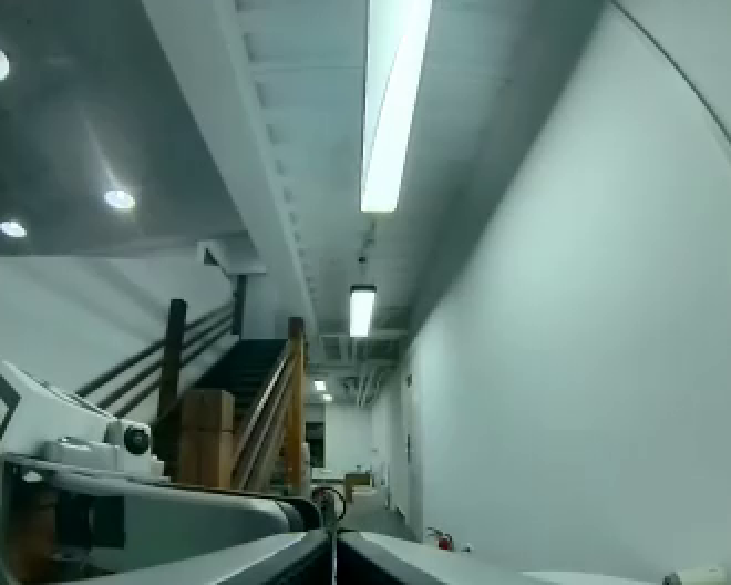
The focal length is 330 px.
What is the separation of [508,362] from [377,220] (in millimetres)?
1406

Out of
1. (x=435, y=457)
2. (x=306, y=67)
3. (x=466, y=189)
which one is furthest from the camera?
(x=435, y=457)

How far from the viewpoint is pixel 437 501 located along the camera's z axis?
2.29 meters

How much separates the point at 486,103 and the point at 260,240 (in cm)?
156.0

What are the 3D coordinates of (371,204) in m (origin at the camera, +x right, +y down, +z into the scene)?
(0.030, -0.448, 1.719)

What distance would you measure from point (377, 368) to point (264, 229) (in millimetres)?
2793

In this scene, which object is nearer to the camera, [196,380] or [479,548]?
[479,548]

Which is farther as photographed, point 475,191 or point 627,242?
point 475,191

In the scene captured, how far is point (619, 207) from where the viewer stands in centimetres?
81.5

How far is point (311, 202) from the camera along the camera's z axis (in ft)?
7.37

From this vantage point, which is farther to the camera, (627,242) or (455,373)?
(455,373)

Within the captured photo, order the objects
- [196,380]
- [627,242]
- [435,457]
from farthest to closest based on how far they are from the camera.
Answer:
1. [196,380]
2. [435,457]
3. [627,242]

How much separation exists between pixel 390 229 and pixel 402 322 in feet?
5.40

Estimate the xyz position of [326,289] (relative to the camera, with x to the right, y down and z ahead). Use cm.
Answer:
(-39.0, -3.8, 337.2)

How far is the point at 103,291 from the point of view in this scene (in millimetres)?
2314

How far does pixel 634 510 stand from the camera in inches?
23.59

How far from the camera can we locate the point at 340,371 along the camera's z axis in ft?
14.42

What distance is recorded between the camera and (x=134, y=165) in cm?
196.5

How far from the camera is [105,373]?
85.73 inches

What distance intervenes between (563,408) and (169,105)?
237.4cm

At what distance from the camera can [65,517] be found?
0.08 meters

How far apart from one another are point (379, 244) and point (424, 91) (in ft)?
4.36

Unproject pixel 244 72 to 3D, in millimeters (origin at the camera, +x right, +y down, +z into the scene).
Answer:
(-482, -945, 1272)
